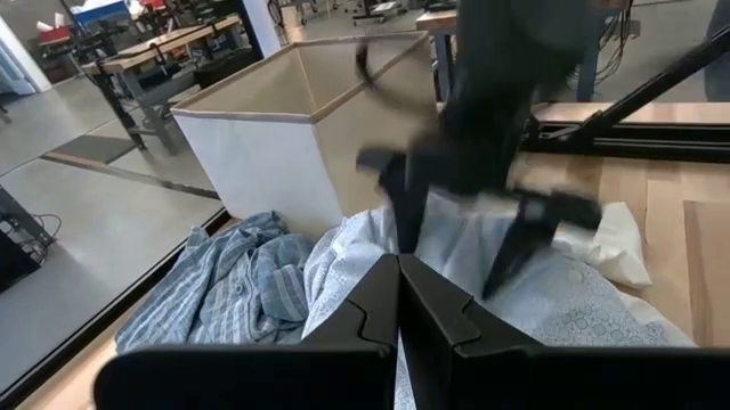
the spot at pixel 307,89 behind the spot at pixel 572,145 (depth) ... 15.7 centimetres
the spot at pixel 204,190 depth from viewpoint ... 257.6 centimetres
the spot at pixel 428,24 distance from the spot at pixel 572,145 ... 115.6 centimetres
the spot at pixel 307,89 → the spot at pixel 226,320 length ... 50.0 centimetres
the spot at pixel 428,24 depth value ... 152.4 centimetres
